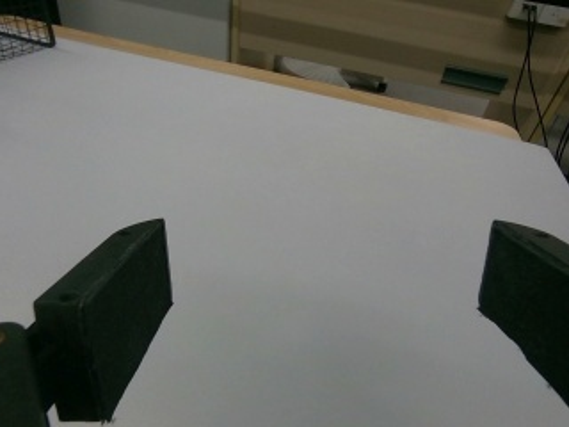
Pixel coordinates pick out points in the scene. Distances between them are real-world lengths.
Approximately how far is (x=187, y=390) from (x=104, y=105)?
0.30m

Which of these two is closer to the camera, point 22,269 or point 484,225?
point 22,269

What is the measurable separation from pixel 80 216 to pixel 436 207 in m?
0.26

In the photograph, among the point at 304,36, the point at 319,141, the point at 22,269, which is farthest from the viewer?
the point at 304,36

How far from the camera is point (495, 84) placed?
130.6 cm

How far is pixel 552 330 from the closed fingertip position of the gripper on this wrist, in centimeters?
5.9

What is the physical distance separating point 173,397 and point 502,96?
4.875ft

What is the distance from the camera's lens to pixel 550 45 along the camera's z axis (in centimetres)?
119.5

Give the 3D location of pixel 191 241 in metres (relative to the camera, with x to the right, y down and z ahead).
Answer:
(-0.058, 0.017, 0.243)

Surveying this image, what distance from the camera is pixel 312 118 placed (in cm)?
40.1

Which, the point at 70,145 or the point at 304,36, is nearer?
the point at 70,145

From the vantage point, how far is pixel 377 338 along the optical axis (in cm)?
20.3

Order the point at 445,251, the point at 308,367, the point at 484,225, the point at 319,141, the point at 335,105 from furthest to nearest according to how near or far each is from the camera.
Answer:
the point at 335,105
the point at 319,141
the point at 484,225
the point at 445,251
the point at 308,367

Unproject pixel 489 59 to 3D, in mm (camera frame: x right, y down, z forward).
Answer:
(680, -510, 1261)

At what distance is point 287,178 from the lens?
1.019ft

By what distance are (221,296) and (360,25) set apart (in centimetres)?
132.1

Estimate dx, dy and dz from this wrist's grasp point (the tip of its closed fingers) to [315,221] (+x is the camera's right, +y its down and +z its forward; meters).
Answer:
(0.011, -0.001, 0.160)

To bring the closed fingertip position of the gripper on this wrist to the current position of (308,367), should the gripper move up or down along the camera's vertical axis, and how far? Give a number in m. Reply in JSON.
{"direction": "down", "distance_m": 0.068}

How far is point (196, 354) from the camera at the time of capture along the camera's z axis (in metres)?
0.18

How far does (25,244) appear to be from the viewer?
225mm

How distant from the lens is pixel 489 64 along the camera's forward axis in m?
1.27

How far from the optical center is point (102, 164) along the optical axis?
29.5cm

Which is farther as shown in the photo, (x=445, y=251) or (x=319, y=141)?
(x=319, y=141)

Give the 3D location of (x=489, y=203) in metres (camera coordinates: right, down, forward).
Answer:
(0.170, -0.008, 0.317)

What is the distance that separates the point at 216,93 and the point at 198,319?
292mm

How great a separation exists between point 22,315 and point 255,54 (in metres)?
1.46

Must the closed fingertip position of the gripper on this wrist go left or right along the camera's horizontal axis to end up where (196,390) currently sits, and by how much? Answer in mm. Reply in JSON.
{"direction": "left", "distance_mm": 50}
